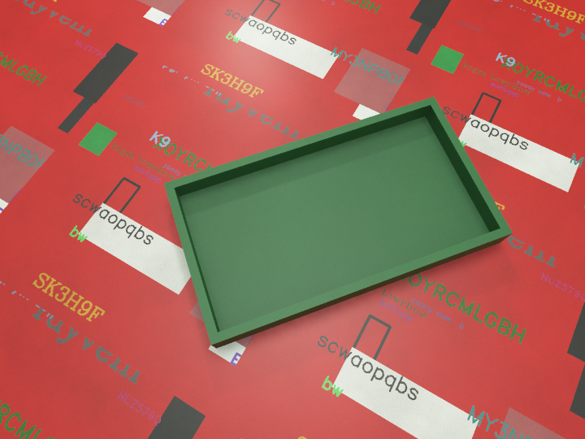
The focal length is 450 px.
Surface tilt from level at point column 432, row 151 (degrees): 0°
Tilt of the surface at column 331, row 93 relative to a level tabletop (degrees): 0°
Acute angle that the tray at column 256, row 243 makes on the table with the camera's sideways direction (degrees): 20°
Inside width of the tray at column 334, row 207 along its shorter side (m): 0.11 meters
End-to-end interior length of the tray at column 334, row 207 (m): 0.21 meters
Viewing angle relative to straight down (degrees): 21°
